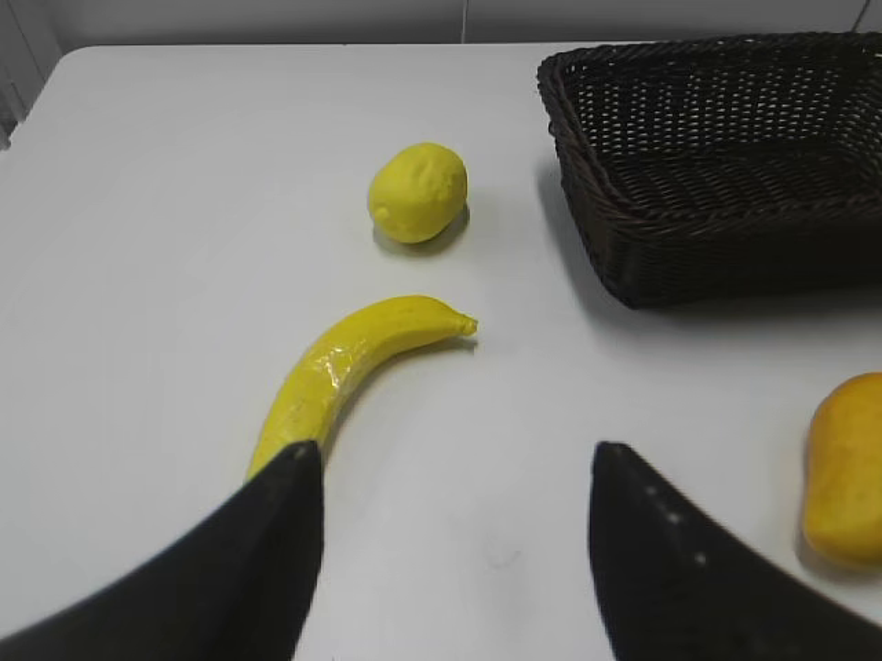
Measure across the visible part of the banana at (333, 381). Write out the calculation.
Actual size ≈ 13.6 cm
Endpoints: (261, 432), (445, 303)
Apparent size = √((445 − 261)² + (432 − 303)²) = 225 px
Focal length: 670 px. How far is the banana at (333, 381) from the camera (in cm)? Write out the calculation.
Depth = focal length × actual size / apparent size = 670 × 13.6 / 225 = 40.5 cm
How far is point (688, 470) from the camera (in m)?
0.383
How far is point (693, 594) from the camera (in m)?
0.075
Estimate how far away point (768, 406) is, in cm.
41.2
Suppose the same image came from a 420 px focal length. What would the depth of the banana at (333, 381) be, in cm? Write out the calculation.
Depth = focal length × actual size / apparent size = 420 × 13.6 / 225 = 25.4 cm
